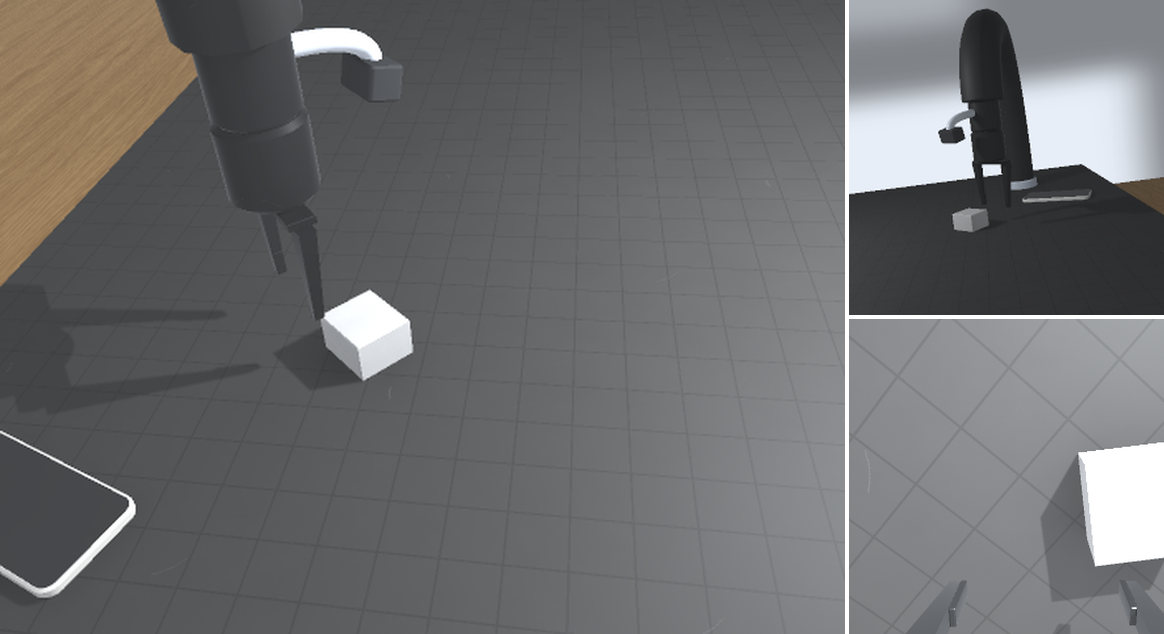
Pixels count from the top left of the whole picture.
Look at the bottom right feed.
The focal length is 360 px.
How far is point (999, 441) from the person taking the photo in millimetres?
172

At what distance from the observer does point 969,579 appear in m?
0.190

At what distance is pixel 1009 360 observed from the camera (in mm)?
163

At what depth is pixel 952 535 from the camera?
0.185m

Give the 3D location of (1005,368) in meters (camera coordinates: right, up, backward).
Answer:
(0.000, 0.050, -0.164)

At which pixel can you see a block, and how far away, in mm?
(1145, 502), 139 mm

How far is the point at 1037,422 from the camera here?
0.552 ft

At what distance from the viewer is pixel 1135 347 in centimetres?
15.6

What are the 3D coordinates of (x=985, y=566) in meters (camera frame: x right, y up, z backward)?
(-0.010, -0.047, -0.187)

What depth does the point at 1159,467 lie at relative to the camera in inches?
5.35

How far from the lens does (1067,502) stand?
0.175m
